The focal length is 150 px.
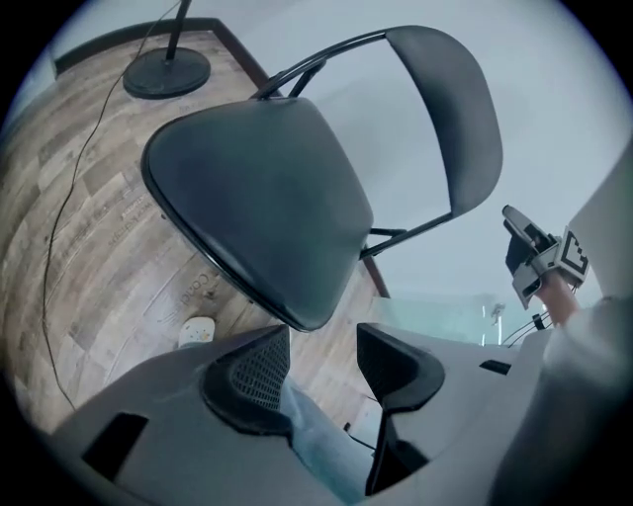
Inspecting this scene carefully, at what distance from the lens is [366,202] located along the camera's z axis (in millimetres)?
389

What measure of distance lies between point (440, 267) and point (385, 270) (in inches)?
15.86

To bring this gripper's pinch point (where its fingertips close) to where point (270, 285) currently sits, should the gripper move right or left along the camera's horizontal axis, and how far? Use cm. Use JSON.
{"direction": "left", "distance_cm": 7.1}

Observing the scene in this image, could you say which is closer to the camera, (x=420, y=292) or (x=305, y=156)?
(x=305, y=156)

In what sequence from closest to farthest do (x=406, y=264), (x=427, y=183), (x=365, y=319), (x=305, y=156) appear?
(x=305, y=156) → (x=427, y=183) → (x=406, y=264) → (x=365, y=319)

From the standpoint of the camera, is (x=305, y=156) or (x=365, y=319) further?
(x=365, y=319)

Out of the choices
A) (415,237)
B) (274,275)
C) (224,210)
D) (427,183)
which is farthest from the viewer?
(415,237)

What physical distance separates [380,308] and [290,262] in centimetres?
131.7

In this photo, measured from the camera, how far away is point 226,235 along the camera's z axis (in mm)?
149

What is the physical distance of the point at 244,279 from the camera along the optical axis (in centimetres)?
16.2

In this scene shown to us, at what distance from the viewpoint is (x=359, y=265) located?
1104mm

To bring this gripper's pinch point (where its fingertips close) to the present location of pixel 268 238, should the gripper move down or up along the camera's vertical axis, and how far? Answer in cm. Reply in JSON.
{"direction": "up", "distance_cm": 7.1}

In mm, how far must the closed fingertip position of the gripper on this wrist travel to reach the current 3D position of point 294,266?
117

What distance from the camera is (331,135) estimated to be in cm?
30.1

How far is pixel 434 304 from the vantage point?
3.380 feet

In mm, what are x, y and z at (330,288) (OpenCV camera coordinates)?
(21, 65, 267)

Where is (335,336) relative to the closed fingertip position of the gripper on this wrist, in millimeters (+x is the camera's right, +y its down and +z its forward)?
(96, 484, 767)

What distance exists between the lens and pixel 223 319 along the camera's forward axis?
45.4cm

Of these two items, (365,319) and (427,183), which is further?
(365,319)

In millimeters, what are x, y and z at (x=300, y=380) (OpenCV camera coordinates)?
(-105, 700, 661)

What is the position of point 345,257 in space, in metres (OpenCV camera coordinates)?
(0.054, 0.010, 0.303)

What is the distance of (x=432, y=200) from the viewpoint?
0.579 metres

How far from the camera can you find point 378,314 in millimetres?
1290

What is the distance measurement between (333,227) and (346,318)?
0.863 meters

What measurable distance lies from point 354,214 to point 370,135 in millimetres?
473

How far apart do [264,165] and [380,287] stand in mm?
1311

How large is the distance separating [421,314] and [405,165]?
1.164 metres
